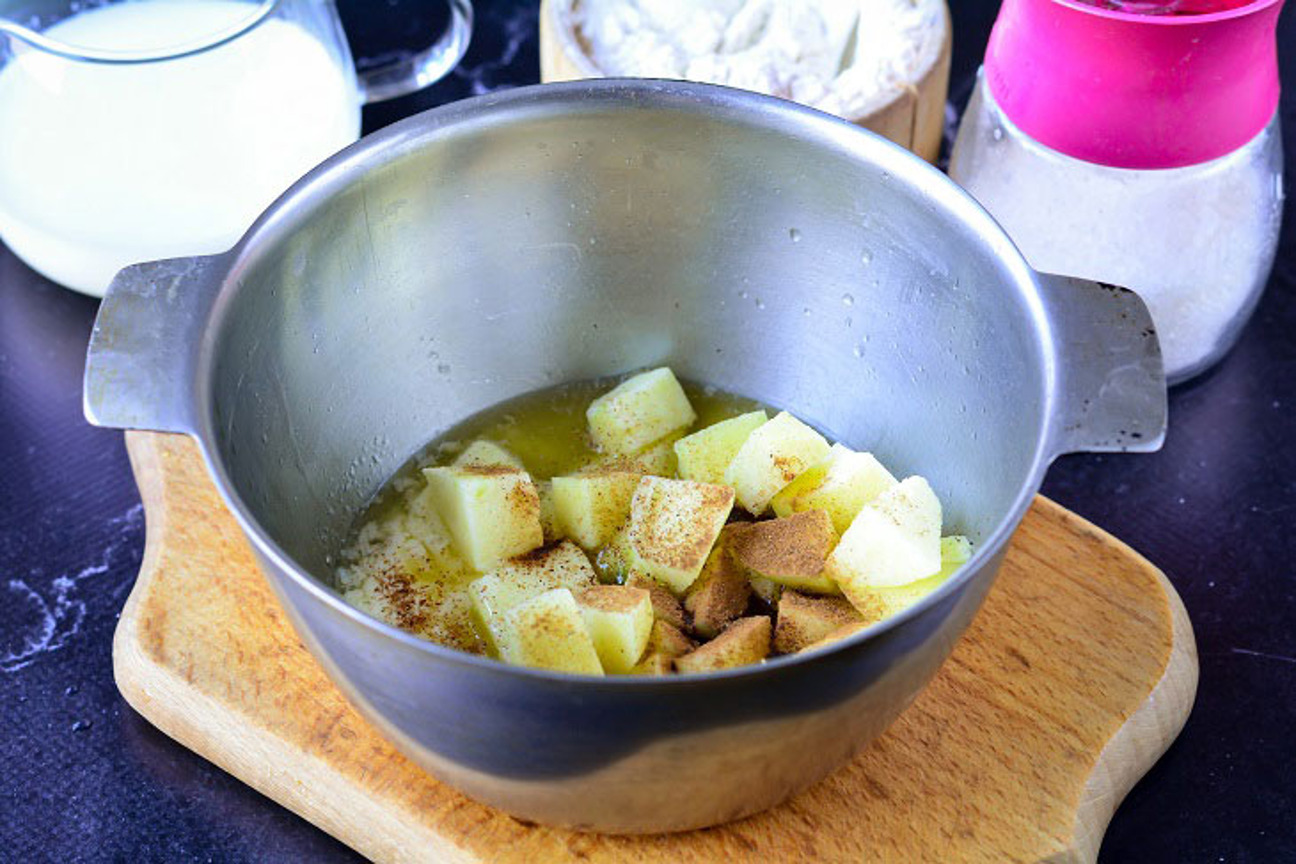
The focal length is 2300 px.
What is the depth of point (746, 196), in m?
0.541
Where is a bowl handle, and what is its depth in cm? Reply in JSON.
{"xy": [1105, 368], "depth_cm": 44.7}
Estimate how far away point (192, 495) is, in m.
0.539
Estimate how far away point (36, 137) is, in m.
0.590
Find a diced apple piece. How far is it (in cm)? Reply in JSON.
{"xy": [888, 543], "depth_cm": 48.6}
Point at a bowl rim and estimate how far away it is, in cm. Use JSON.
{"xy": [620, 100], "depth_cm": 52.4}
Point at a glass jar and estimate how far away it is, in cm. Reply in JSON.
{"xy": [1138, 226], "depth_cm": 55.6}
